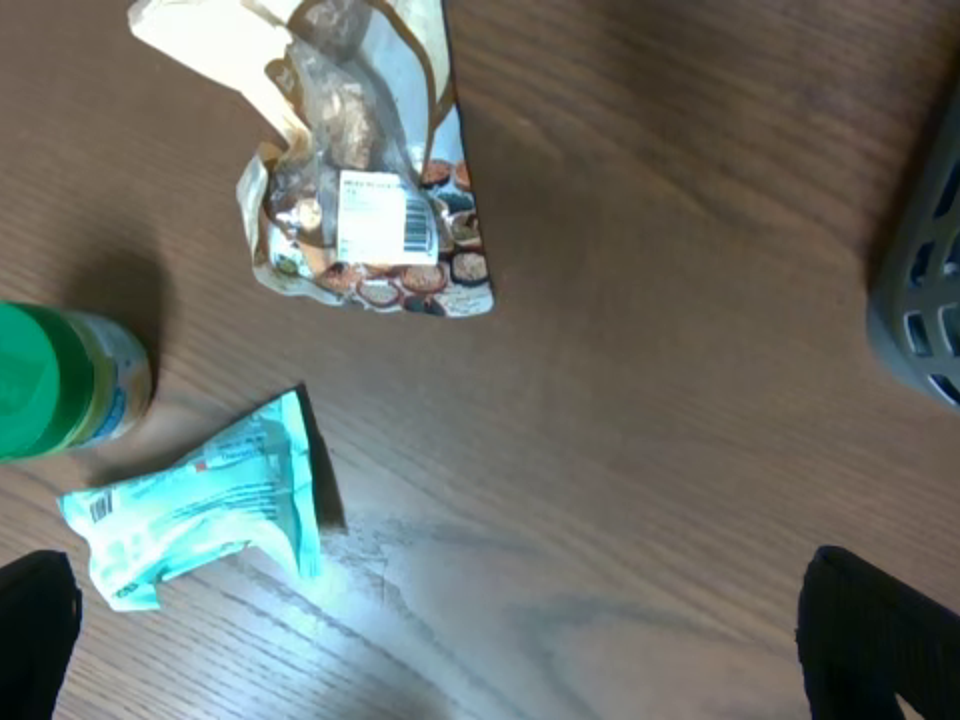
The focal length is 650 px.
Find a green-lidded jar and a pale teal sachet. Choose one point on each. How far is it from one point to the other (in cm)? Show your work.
Green-lidded jar: pixel (31, 381), depth ≈ 25.5 cm
Pale teal sachet: pixel (183, 517), depth ≈ 28.5 cm
Offset across the image ≈ 7.9 cm
Depth offset = 28.5 − 25.5 = 3.0 cm
Straight-line distance = √(offset across the image² + depth offset²) = √(7.9² + 3.0²) = 8.5 cm
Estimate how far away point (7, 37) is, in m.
0.349
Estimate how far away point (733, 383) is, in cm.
30.7
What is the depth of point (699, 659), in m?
0.305
